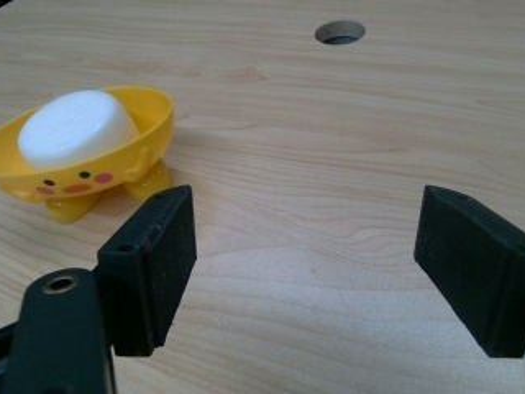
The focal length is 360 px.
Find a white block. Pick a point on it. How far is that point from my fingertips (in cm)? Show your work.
Where the fingertips would meet: pixel (304, 217), depth ≈ 11.2 cm
White block: pixel (77, 127), depth ≈ 20.4 cm
Forward = object depth - fingertip depth = 20.4 - 11.2 = 9.2 cm
Right of the fingertips ≈ -12.3 cm
Down from the fingertips ≈ -4.6 cm
Distance = √(forward² + right² + down²) = √(9.2² + (-12.3)² + (-4.6)²) = 16.0 cm
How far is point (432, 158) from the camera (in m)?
0.24
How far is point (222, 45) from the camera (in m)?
0.37
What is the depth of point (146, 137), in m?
0.20
